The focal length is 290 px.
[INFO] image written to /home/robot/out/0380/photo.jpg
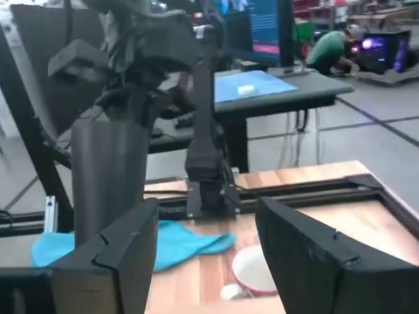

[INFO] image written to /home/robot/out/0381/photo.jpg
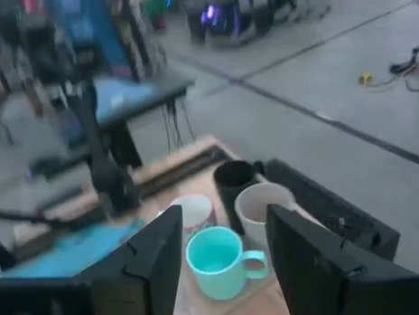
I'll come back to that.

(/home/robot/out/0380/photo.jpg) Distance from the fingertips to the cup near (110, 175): 7.0 inches.
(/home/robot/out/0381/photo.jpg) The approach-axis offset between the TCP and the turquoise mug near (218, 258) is 11.5 inches.
